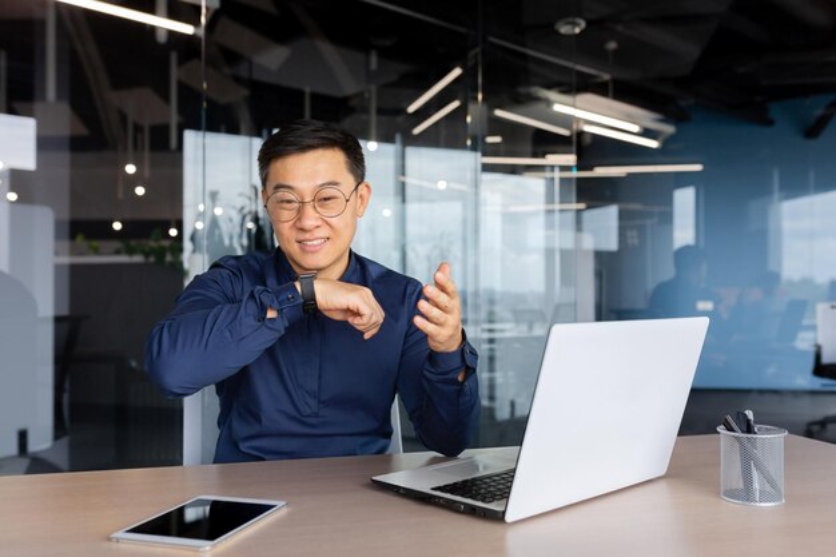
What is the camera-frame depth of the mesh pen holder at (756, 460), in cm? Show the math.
Edge pixels: (757, 425), (757, 505)
Physical size parallel to the image plane: about 13.1 cm
Apparent size = 505 - 425 = 80 px
Focal length: about 700 px
Depth = focal length * physical size / apparent size = 700 * 13.1 / 80 = 114.6 cm
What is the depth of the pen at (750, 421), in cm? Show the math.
Edge pixels: (748, 409), (751, 434)
Physical size parallel to the image plane: about 4.1 cm
Apparent size = sqrt((751 - 748)^2 + (434 - 409)^2) = 25 px
Depth = focal length * physical size / apparent size = 700 * 4.1 / 25 = 114.8 cm
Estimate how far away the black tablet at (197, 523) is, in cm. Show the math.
Edge pixels: (109, 536), (286, 503)
Physical size parallel to the image plane: about 25.5 cm
Apparent size = sqrt((286 - 109)^2 + (536 - 503)^2) = 180 px
Depth = focal length * physical size / apparent size = 700 * 25.5 / 180 = 99.2 cm
